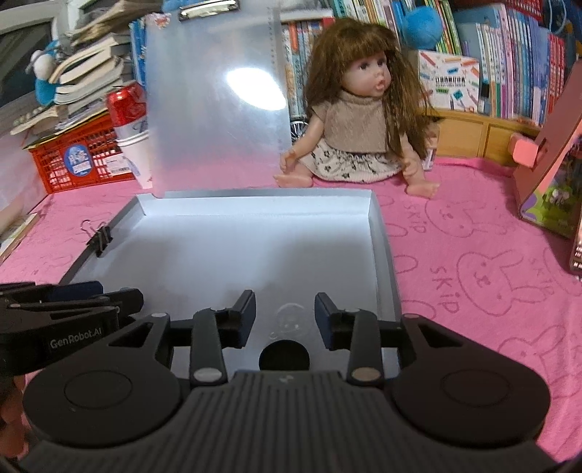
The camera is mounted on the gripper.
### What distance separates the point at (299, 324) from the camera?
About 19.4 cm.

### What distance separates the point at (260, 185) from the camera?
About 38.1 cm.

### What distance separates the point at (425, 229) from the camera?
About 27.3 cm.

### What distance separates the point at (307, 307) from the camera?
About 20.7 cm.

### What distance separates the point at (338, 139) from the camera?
About 35.9 cm.

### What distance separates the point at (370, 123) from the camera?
About 32.8 cm.

